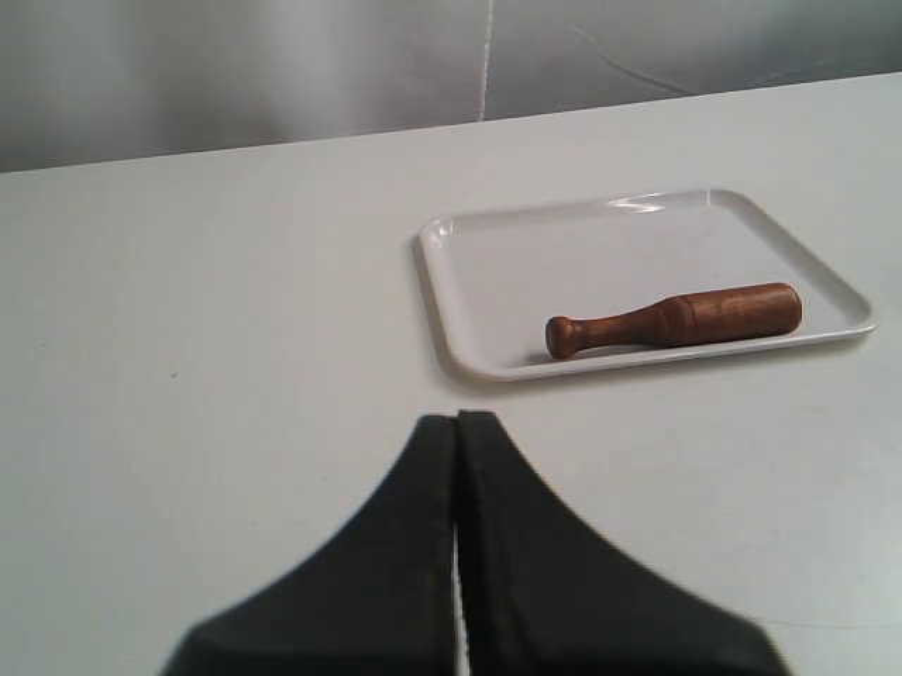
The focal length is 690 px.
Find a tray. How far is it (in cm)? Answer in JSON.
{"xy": [481, 268], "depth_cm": 47.3}
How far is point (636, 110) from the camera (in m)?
0.655
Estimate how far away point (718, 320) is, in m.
0.379
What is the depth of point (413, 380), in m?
0.402
